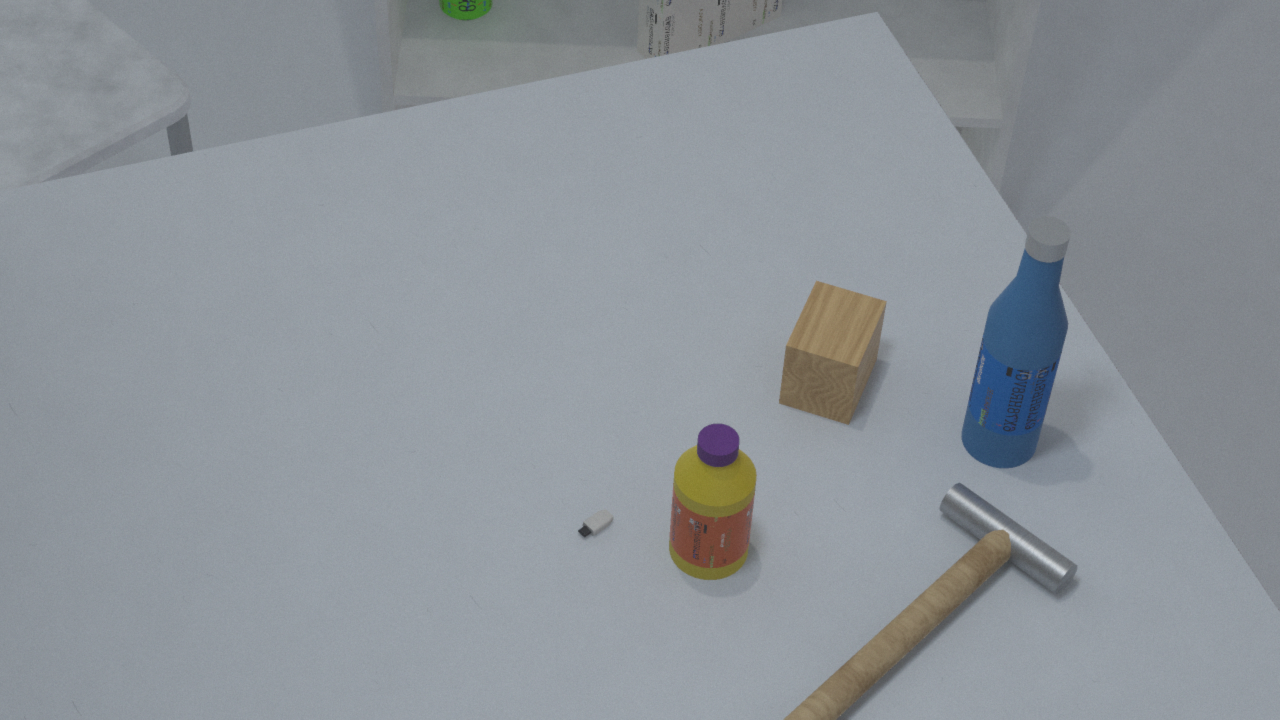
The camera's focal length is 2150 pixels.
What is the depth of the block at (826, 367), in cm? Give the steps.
Physical size ~ 10.2 cm
Edges: (812, 413), (850, 291)
Apparent size = sqrt((850 - 812)**2 + (413 - 291)**2) = 128 px
Distance from the camera = focal length * physical size / apparent size = 2150 * 10.2 / 128 = 171.3 cm
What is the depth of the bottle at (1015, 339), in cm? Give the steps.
Physical size ~ 5.9 cm
Edges: (984, 332), (1061, 351)
Apparent size = sqrt((1061 - 984)**2 + (351 - 332)**2) = 79 px
Distance from the camera = focal length * physical size / apparent size = 2150 * 5.9 / 79 = 160.6 cm
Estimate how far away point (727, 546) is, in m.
1.580
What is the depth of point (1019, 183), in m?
3.251
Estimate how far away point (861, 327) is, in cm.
169.2
